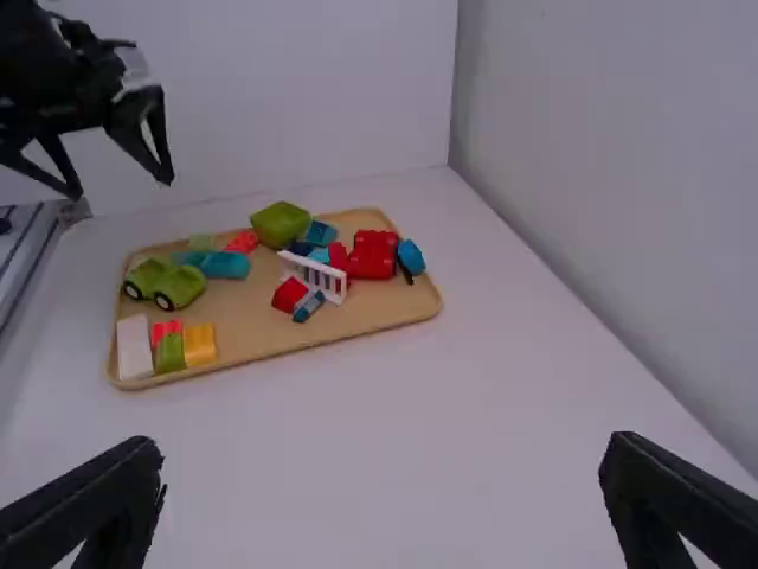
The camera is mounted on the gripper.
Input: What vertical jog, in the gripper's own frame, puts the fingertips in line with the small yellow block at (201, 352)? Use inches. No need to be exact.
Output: 8 inches down
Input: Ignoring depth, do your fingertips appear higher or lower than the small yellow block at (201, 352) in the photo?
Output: lower
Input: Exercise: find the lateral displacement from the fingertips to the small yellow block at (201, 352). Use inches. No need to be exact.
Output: 8 inches left
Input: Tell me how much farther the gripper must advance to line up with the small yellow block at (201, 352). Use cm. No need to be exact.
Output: roughly 34 centimetres
